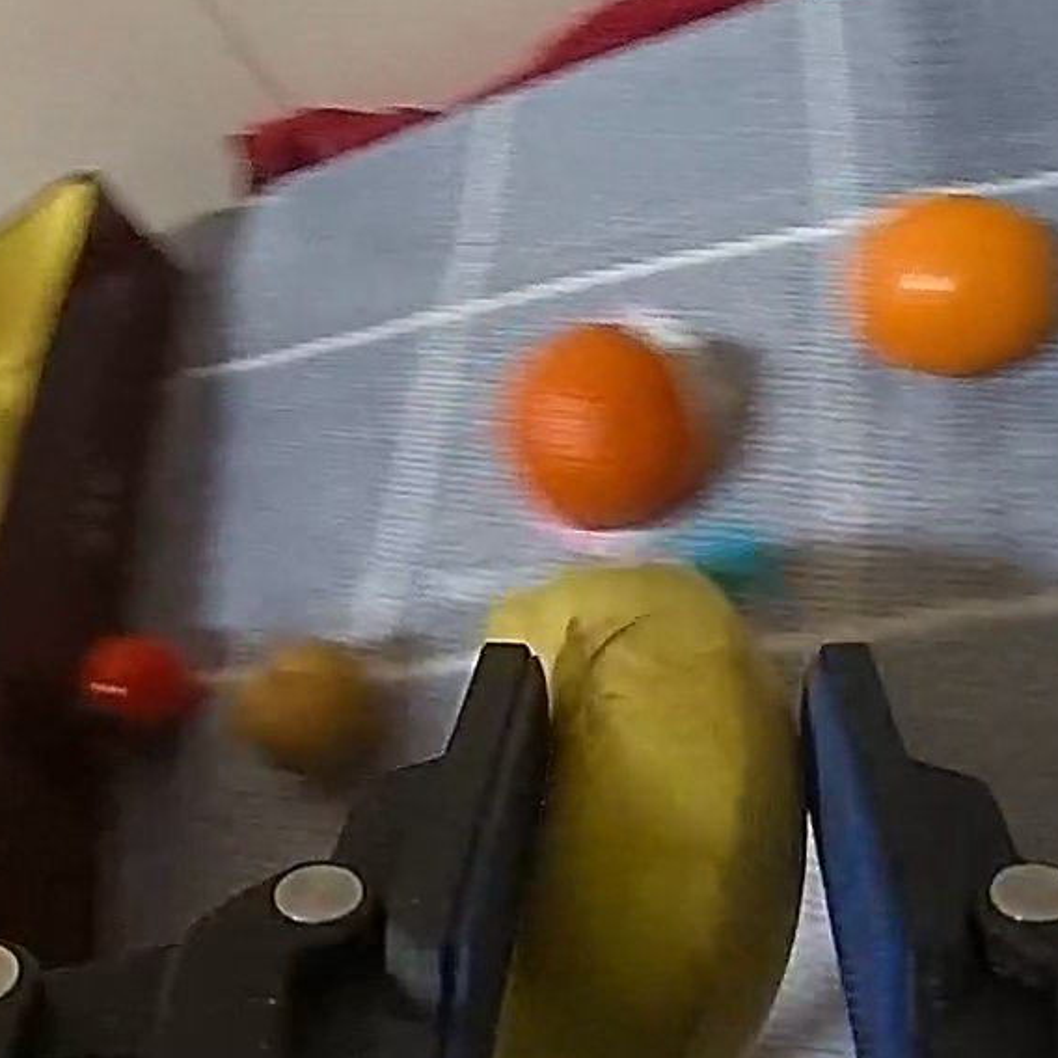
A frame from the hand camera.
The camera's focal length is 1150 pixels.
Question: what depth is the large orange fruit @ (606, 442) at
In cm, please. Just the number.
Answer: 21.5

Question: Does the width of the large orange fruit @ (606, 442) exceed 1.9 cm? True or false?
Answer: True.

